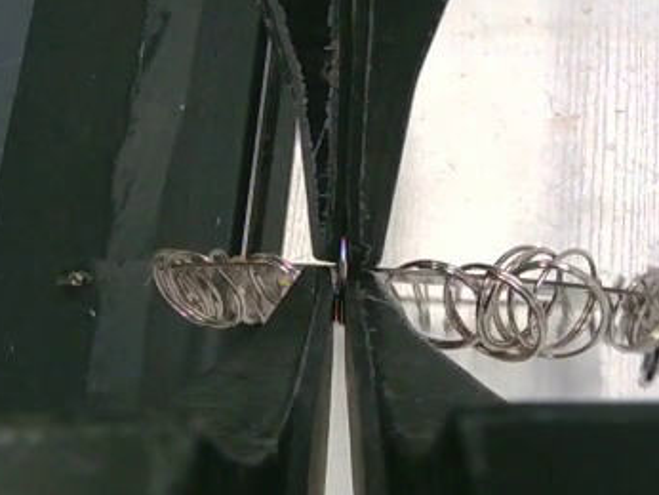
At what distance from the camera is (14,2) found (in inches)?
16.14

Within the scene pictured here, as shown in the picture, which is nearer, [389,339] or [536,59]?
[389,339]

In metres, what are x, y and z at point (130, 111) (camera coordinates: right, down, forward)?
(-0.101, -0.070, 0.381)

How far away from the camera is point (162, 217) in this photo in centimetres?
36.6

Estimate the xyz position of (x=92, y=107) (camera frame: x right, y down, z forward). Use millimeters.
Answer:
(-122, -73, 386)

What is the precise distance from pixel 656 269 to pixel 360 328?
21.2 cm

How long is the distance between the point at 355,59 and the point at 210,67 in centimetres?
27.9

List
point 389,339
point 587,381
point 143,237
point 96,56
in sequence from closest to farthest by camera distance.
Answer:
point 389,339
point 587,381
point 143,237
point 96,56

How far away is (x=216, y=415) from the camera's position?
0.079 metres

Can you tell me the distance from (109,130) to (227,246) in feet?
0.296

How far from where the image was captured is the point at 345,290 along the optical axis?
0.136 m

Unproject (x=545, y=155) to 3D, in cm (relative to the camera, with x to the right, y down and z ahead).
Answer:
(9.6, -4.1, 32.9)

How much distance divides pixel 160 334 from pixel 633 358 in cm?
20.8

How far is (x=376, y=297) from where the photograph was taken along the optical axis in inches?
4.91

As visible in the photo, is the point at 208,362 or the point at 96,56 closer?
the point at 208,362

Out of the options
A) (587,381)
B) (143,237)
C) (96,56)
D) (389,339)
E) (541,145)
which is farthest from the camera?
(96,56)

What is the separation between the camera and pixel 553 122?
331 millimetres

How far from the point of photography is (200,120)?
1.216 feet

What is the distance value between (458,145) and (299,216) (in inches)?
3.14

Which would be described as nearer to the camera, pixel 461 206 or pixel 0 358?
pixel 461 206

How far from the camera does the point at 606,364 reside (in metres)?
0.308

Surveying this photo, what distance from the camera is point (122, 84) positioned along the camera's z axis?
0.384m

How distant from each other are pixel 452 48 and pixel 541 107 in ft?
0.167
